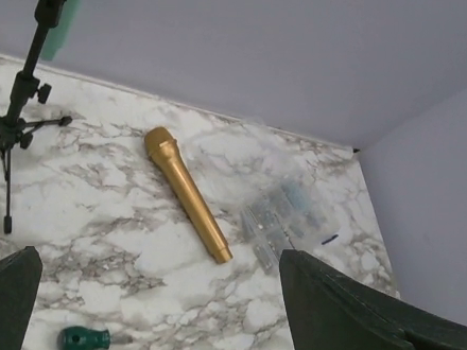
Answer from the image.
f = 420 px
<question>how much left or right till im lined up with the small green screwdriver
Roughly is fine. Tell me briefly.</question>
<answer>110mm left, roughly.</answer>
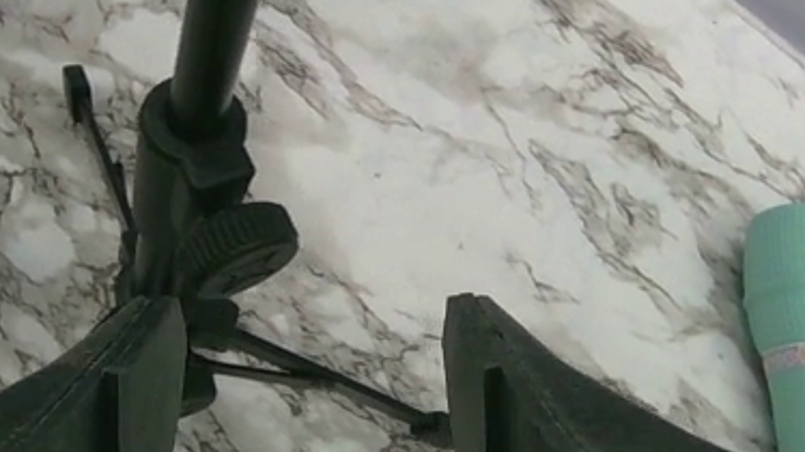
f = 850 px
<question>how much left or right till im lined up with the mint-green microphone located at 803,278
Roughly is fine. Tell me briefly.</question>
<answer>187mm right, roughly.</answer>
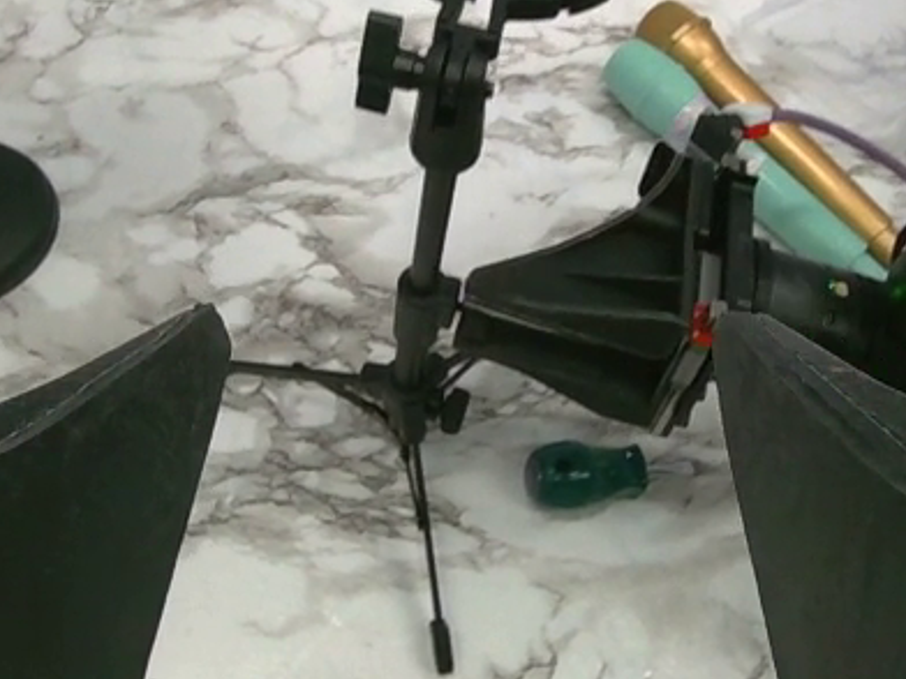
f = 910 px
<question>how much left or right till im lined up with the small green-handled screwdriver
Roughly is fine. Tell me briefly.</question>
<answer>32mm right, roughly.</answer>
